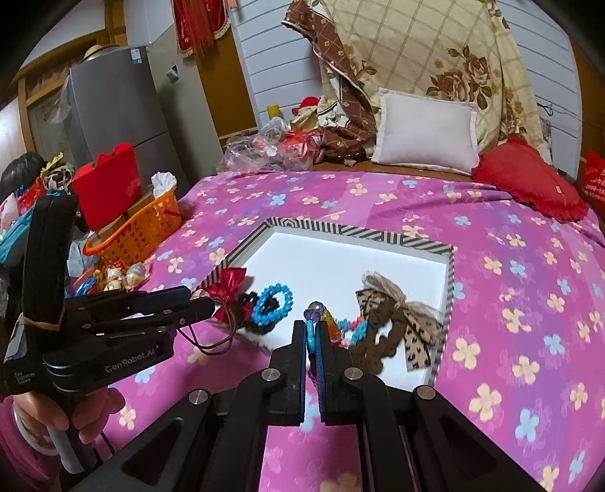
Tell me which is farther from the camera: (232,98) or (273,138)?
(232,98)

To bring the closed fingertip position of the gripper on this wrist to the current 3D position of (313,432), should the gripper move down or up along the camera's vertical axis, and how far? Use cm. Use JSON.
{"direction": "down", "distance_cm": 12.2}

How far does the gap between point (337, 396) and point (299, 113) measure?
115.7 cm

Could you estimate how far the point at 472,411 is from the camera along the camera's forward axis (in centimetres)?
15.4

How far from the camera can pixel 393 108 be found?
2.376 ft

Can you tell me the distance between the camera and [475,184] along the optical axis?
17.80 inches

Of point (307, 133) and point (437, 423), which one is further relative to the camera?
point (307, 133)

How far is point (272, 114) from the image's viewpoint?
3.321 feet

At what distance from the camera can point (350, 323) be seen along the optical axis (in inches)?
10.24

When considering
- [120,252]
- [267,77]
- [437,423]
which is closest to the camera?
[437,423]

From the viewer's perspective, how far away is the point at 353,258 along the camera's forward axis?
355mm

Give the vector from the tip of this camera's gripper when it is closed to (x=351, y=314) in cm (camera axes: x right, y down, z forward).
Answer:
(5.7, 2.0, 15.3)

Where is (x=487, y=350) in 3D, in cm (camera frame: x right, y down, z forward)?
(21.3, 9.5, 19.6)

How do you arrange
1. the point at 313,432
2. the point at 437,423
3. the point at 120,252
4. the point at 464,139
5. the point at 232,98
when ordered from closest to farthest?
the point at 437,423, the point at 313,432, the point at 120,252, the point at 464,139, the point at 232,98

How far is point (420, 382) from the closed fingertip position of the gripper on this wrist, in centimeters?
15.7

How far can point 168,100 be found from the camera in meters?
1.20

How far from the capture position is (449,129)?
616mm

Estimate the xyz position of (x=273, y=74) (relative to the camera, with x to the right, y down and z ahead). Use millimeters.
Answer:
(-163, -1010, 895)

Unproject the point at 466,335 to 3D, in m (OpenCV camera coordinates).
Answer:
(0.192, 0.079, 0.220)

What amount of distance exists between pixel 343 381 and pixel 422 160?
0.84 m

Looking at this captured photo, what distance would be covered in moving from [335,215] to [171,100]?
68.99 inches

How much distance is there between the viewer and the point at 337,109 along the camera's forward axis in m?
0.80

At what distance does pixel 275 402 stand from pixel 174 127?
200.1 cm

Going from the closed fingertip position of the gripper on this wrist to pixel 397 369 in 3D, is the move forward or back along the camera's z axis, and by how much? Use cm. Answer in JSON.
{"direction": "forward", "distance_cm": 8.6}

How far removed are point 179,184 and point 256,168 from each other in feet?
2.58

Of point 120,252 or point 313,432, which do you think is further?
point 120,252

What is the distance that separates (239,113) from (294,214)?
1.06 meters
